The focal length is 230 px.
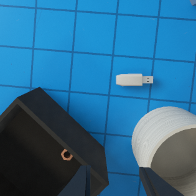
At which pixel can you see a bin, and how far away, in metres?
(21,165), 0.279 metres

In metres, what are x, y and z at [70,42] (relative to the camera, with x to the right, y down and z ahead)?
(-0.032, -0.065, 0.260)

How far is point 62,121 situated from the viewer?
232 millimetres

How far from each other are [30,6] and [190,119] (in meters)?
0.207

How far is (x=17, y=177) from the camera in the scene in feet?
0.923

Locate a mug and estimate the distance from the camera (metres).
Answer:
(192, 159), 0.281 metres

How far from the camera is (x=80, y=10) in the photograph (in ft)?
0.834

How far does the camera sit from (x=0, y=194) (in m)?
0.254

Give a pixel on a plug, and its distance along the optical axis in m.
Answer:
(133, 80), 0.258 m

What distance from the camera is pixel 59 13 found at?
25.4 cm

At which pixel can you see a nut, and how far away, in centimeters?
(65, 156), 27.5 centimeters

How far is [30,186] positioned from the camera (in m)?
0.284

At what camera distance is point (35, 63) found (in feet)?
0.862

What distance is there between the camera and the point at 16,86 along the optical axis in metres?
0.267

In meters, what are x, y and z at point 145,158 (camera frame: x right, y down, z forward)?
(0.041, 0.054, 0.212)
